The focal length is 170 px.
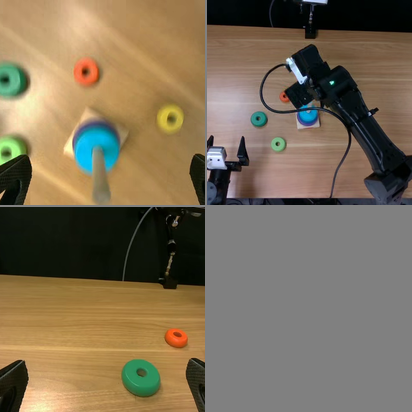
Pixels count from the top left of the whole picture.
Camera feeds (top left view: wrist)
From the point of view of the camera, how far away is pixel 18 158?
8.7 cm

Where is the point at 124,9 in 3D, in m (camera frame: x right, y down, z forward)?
(0.041, -0.171, 0.300)

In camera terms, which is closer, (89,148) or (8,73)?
(89,148)

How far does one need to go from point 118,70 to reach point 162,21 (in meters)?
0.12

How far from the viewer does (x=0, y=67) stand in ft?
0.90

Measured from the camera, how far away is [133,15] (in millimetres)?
301

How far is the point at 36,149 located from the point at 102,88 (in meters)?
0.16

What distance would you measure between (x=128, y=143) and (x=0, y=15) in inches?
12.52

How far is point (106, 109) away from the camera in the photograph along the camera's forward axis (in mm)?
302

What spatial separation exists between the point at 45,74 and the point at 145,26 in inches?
7.91

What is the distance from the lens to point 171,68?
0.31 meters

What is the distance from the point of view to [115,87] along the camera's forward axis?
0.990 feet

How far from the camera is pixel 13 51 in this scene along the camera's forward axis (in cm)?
29.2

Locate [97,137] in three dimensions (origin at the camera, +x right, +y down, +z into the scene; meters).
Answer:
(-0.006, 0.046, 0.221)

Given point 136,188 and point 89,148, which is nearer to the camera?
point 89,148

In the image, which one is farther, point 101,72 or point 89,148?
point 101,72

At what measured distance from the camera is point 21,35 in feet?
0.96

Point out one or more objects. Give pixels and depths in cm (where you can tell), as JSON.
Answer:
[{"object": "upright pale round peg", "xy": [100, 181], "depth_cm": 13.2}, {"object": "small yellow ring", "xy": [163, 119]}]
